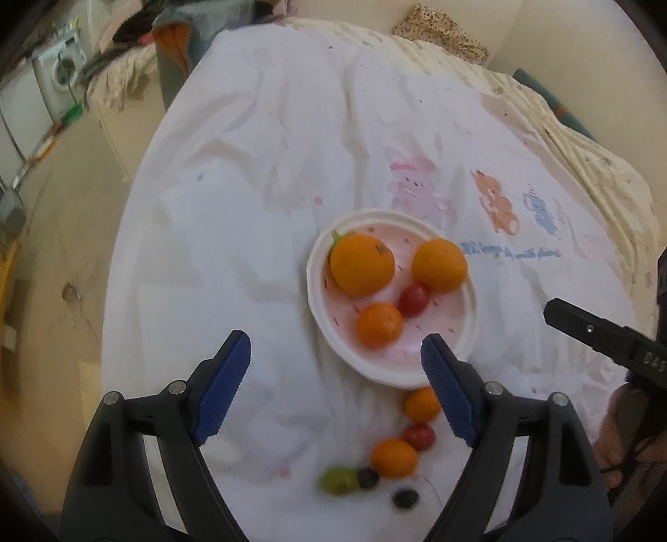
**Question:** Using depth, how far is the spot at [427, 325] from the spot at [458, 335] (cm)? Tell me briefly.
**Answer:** The spot at [458, 335] lies at a distance from the spot at [427, 325] of about 3.7 cm.

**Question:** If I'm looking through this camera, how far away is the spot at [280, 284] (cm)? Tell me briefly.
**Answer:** The camera sees the spot at [280, 284] at a depth of 22.7 cm.

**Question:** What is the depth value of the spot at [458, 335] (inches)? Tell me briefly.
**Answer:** The distance between the lens and the spot at [458, 335] is 9.8 in.

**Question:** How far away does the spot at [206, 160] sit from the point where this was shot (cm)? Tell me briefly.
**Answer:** From the lens, the spot at [206, 160] is about 25.4 cm away.

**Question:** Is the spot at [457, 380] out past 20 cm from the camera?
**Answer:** no

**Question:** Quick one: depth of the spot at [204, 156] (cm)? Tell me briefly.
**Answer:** Along the camera's viewing axis, the spot at [204, 156] is 25.4 cm out.

